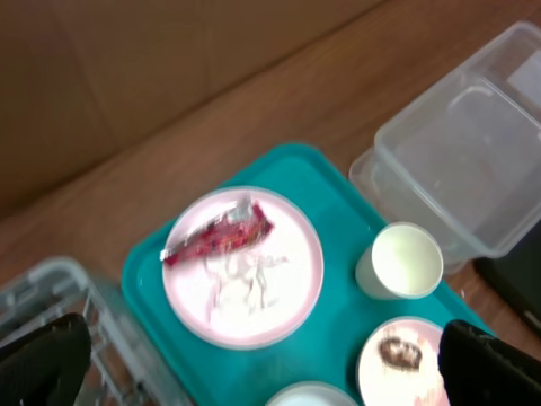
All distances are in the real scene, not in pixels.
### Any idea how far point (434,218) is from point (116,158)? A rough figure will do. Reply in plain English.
It's about 41 centimetres.

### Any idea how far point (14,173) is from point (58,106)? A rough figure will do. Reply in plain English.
It's about 10 centimetres.

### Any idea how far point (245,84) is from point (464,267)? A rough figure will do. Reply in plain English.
It's about 40 centimetres.

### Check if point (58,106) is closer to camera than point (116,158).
yes

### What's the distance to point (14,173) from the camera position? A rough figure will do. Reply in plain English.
Approximately 39 centimetres.

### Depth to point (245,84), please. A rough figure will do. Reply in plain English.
Around 55 centimetres.

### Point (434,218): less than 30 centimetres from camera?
no

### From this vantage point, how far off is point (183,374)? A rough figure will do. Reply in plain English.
Around 38 centimetres.

